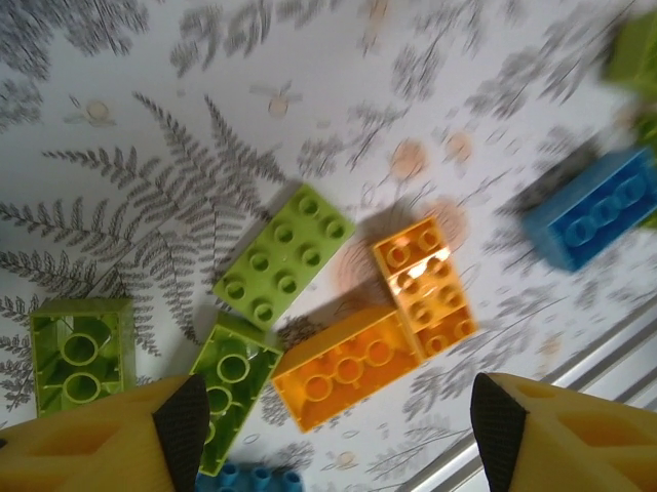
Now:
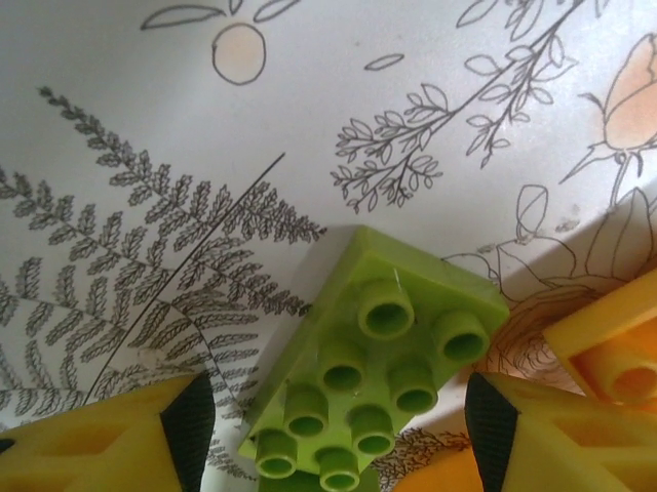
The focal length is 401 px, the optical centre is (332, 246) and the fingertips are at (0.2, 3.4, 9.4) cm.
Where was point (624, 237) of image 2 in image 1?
[401, 216]
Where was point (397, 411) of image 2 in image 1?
[303, 267]
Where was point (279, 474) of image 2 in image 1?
[235, 298]
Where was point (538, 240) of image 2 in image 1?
[369, 209]
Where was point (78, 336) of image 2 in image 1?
[152, 206]
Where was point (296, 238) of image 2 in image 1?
[275, 181]
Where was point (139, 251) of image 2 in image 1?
[207, 169]
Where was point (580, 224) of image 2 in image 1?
[384, 206]
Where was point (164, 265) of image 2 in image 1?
[215, 179]
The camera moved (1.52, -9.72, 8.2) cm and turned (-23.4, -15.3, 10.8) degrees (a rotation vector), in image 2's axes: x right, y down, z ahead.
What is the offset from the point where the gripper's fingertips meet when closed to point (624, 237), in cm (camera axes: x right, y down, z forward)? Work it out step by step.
Match in image 1: (401, 216)
Lens distortion: small
Without the rotation = (401, 216) rotated by (23.4, 15.3, -10.8) degrees = (513, -5)
Shift in y = -5 - 237 = -242 px
Pixels from centre = -5 - 246 = -251 px
Depth = (focal length × move down - pixels from centre × move ahead) / shift = (401 × (-9.72) - (-251) × 8.2) / (-242) = (-3897.72 - (-2058.2)) / (-242) = -1839.52 / (-242) = 7.6 cm
Right of the camera = (x - centre x) × depth / focal length = (624 - 332) × 7.6 / 401 = 5.5 cm
Down from the camera = (y - centre y) × depth / focal length = (237 - 246) × 7.6 / 401 = -0.2 cm
From the fingertips = (right, down, depth) - fingertips = (5.5, -0.2, 7.6) - (0.2, 3.4, 9.4) = (5.3, -3.6, -1.8) cm
If I closed now, would that point be between the fingertips? no
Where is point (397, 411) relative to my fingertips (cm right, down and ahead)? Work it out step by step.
Match in image 1: (303, 267)
Lens distortion: small
Without the rotation = (303, 267) rotated by (23.4, 15.3, -10.8) degrees = (402, 91)
Shift in y = 91 - 411 = -320 px
Pixels from centre = 91 - 246 = -155 px
Depth = (focal length × move down - pixels from centre × move ahead) / shift = (401 × (-9.72) - (-155) × 8.2) / (-320) = (-3897.72 - (-1271)) / (-320) = -2626.72 / (-320) = 8.2 cm
Right of the camera = (x - centre x) × depth / focal length = (397 - 332) × 8.2 / 401 = 1.3 cm
Down from the camera = (y - centre y) × depth / focal length = (411 - 246) × 8.2 / 401 = 3.4 cm
From the fingertips = (right, down, depth) - fingertips = (1.3, 3.4, 8.2) - (0.2, 3.4, 9.4) = (1.1, 0.0, -1.2) cm
If I closed now, would that point be between the fingertips? yes
